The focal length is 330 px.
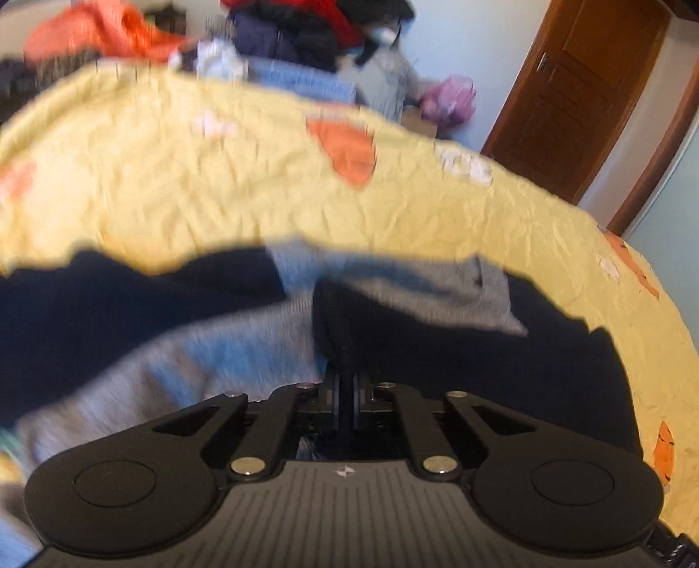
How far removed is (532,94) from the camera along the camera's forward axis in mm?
1544

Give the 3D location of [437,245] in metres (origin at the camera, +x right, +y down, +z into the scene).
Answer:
(0.087, -0.042, 0.296)

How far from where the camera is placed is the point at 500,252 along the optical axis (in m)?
0.32

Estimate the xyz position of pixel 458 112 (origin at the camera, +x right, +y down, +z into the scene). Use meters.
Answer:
(0.641, -1.010, 1.567)

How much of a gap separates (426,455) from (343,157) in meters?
0.34

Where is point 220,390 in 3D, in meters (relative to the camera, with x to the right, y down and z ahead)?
(-0.060, 0.048, 0.146)

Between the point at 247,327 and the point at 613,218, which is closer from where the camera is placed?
the point at 247,327

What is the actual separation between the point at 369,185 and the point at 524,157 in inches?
82.83

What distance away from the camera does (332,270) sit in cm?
21.5

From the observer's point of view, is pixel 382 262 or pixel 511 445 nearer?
pixel 511 445

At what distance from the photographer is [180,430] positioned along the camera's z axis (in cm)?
7.3

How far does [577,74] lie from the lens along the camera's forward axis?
1.34 metres

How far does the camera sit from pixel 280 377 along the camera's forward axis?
0.536 ft

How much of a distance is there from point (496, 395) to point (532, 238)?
0.878 feet

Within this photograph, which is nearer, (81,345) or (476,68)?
(81,345)

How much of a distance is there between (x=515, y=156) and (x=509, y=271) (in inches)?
81.64

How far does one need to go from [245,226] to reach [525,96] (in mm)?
2164

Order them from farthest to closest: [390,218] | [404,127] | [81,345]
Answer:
1. [404,127]
2. [390,218]
3. [81,345]

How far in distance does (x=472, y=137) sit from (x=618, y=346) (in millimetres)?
2027

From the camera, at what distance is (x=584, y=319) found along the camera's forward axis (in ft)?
0.92

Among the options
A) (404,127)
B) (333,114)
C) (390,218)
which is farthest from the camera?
(404,127)

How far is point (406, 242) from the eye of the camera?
0.938ft

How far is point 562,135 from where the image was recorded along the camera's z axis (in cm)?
166.3
